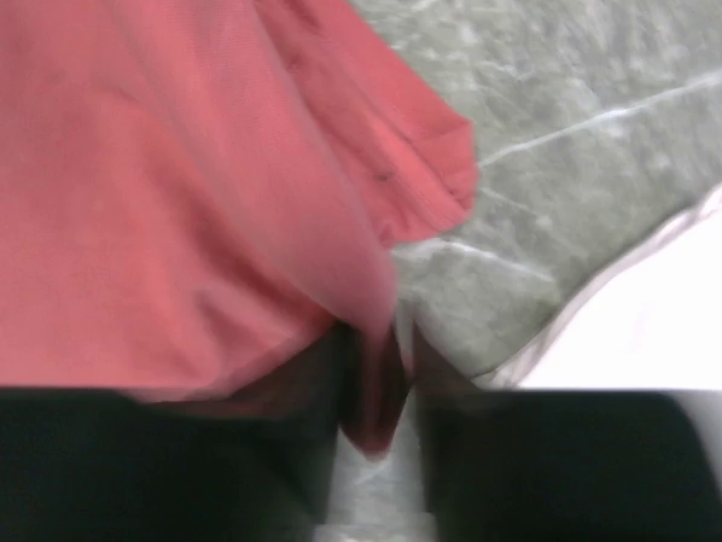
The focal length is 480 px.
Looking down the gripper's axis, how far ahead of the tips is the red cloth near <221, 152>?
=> Approximately 1.9 inches.
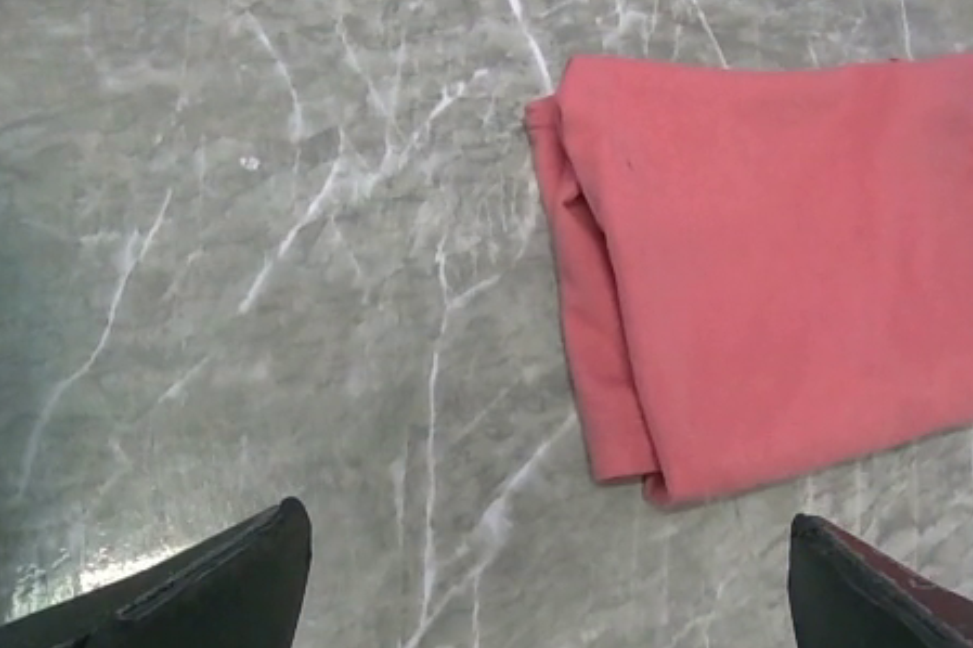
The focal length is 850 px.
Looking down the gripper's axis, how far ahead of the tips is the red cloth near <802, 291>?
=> Approximately 9.0 inches.
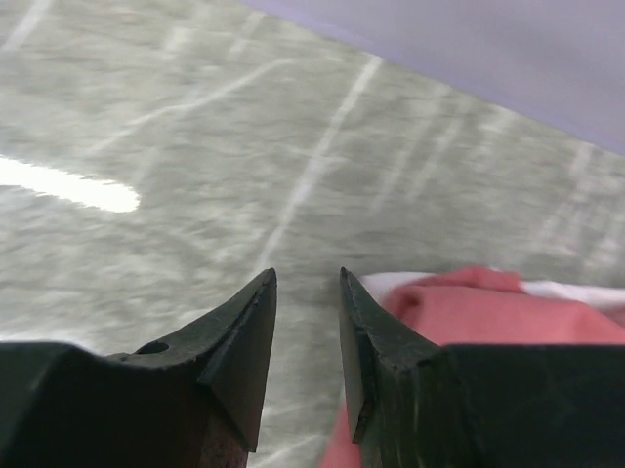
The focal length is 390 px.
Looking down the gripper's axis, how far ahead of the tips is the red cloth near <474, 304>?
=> Approximately 0.5 inches.
